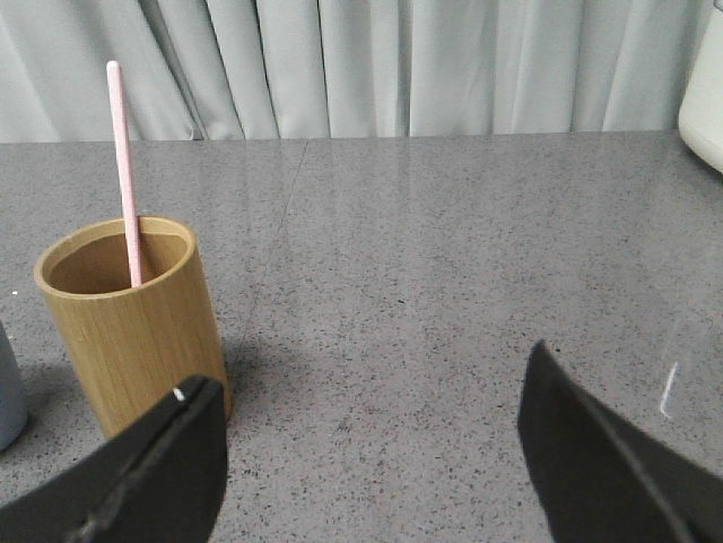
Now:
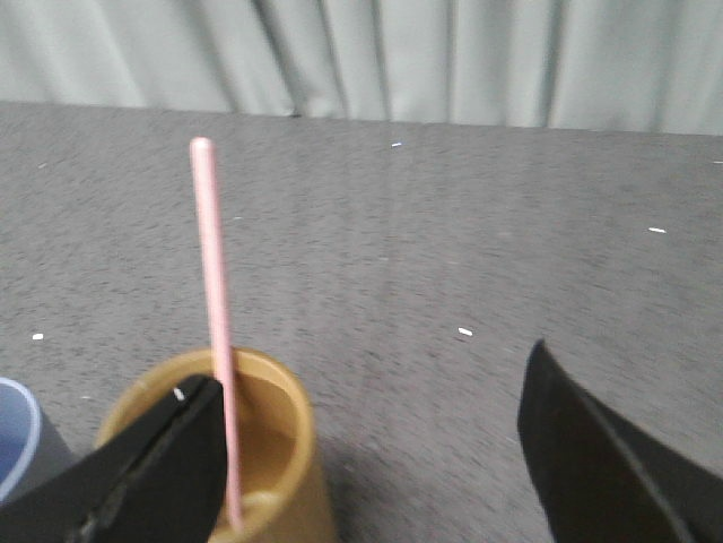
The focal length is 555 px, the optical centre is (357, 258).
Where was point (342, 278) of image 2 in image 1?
[238, 240]
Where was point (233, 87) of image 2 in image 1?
[140, 119]
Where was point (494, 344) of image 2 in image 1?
[360, 269]
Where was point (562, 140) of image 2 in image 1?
[417, 144]
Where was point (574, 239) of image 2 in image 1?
[424, 202]
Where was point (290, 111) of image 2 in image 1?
[193, 135]
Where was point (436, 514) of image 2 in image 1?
[311, 370]
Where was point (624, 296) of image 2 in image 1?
[459, 233]
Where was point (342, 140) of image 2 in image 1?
[239, 154]
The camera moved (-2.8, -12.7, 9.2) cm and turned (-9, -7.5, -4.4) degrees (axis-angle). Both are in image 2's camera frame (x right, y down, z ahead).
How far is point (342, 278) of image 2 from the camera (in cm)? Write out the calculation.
Match in image 1: (238, 240)
Lens distortion: small
With the camera's turn undone = (238, 240) rotated by (9, 7.5, 4.4) degrees = (316, 146)
Disparity in y = 146 − 278 = -132 px
Pixels from centre = 146 − 258 = -112 px
Depth = (focal length × move down − pixels from centre × move ahead) / disparity = (555 × (-12.7) − (-112) × 9.2) / (-132) = (-7048.5 − (-1030.4)) / (-132) = -6018.1 / (-132) = 45.6 cm
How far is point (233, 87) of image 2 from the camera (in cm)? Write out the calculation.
Match in image 1: (140, 119)
Lens distortion: small
With the camera's turn undone = (140, 119) rotated by (9, 7.5, 4.4) degrees = (225, 16)
Disparity in y = 16 − 87 = -71 px
Pixels from centre = 16 − 258 = -242 px
Depth = (focal length × move down − pixels from centre × move ahead) / disparity = (555 × (-12.7) − (-242) × 9.2) / (-71) = (-7048.5 − (-2226.4)) / (-71) = -4822.1 / (-71) = 67.9 cm
